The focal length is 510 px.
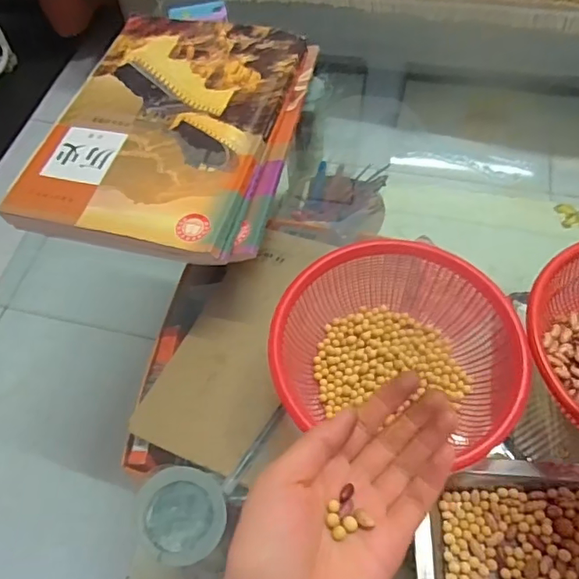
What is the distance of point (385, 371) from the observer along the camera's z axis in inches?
15.28

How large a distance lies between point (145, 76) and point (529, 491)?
1.664 feet

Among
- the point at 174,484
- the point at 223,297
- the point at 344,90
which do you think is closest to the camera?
the point at 174,484

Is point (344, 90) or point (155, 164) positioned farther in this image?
point (344, 90)

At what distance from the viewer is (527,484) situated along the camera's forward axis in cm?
34.3

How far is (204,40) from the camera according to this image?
0.556 m

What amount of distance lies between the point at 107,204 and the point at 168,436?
0.678 feet

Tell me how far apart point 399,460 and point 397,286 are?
0.162 m

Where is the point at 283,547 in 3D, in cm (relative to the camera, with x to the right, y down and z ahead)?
(-0.3, 12.0, 23.7)

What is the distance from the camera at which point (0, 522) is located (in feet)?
2.517

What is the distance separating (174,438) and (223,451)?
0.046 meters

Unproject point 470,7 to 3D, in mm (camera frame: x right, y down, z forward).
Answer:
(302, -470, 873)

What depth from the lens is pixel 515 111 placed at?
1.810 metres

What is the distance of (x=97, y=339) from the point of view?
867 mm

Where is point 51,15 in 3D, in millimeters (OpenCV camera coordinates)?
(-548, -630, 1181)

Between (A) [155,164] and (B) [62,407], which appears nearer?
(A) [155,164]

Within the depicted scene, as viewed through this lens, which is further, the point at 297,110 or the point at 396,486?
the point at 297,110

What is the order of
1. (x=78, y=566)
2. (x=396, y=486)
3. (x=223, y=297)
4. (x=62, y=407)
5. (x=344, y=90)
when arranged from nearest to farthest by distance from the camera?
(x=396, y=486) < (x=223, y=297) < (x=78, y=566) < (x=62, y=407) < (x=344, y=90)

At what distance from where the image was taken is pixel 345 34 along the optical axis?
65.29 inches

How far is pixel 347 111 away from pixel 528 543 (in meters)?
1.744

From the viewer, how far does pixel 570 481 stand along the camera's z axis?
341 millimetres

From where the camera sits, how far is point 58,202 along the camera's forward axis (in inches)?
18.02

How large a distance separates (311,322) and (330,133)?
163.7 centimetres
